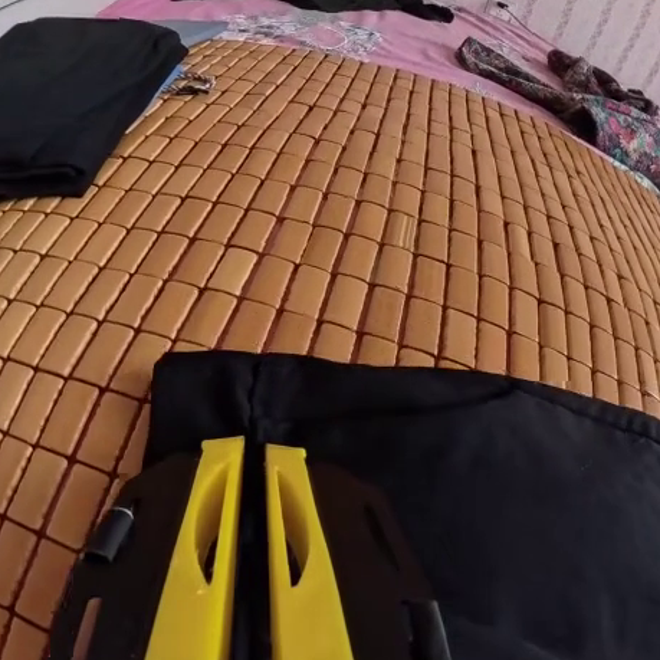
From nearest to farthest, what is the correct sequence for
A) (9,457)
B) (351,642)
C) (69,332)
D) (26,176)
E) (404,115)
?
(351,642) < (9,457) < (69,332) < (26,176) < (404,115)

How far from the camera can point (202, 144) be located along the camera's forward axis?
0.326 metres

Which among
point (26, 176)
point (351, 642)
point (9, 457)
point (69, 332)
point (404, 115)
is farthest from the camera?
point (404, 115)

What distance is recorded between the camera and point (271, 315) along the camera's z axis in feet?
0.749

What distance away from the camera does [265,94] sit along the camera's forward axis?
0.406 m

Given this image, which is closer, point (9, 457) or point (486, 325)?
point (9, 457)

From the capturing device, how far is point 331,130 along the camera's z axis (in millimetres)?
372

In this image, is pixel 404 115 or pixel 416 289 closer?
pixel 416 289

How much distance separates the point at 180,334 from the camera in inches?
8.27

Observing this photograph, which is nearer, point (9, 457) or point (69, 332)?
point (9, 457)

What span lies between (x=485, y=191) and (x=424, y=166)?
57 millimetres

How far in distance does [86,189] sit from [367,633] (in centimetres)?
32.5

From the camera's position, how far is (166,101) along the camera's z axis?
377 millimetres

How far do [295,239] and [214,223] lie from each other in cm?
5.5

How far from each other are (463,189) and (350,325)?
0.197 metres

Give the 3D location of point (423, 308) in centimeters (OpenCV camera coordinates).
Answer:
(5.8, -1.5, 25.3)

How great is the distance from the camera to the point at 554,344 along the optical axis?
0.261m

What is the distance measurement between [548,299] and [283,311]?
0.195m

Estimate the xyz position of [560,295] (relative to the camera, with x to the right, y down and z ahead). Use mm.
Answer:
(175, -34, 291)

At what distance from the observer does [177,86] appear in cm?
38.1

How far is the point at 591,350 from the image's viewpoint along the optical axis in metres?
0.268

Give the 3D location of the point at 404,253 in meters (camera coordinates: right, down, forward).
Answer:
(0.051, -0.053, 0.280)

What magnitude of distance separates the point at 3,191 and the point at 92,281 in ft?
0.473
